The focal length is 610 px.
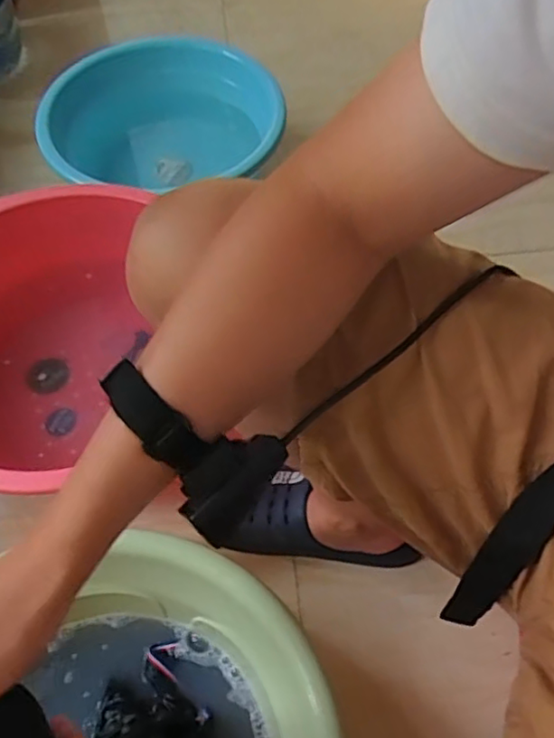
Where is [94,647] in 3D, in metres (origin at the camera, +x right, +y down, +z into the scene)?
(-0.213, 0.329, 0.674)

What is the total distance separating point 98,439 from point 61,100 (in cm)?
94.4

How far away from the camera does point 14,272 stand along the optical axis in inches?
36.30

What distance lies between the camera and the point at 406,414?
0.420m

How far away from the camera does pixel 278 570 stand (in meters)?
0.790

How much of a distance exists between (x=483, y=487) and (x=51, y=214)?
75.9 centimetres

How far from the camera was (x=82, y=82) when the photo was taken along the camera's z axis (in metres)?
1.111

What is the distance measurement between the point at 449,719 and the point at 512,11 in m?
0.717

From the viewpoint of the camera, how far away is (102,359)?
3.128ft

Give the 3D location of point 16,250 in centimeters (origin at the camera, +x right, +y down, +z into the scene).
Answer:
(-38.1, -16.2, 92.0)

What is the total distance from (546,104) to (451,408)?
0.665ft

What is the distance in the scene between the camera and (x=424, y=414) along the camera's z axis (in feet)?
1.383

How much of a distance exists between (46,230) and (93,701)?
656 mm

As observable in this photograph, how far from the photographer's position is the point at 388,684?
69.9 cm

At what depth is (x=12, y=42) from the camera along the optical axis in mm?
1368

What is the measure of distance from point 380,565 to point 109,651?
35.8 cm

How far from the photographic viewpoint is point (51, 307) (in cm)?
94.6

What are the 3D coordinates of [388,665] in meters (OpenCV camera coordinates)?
(0.137, 0.371, 0.715)
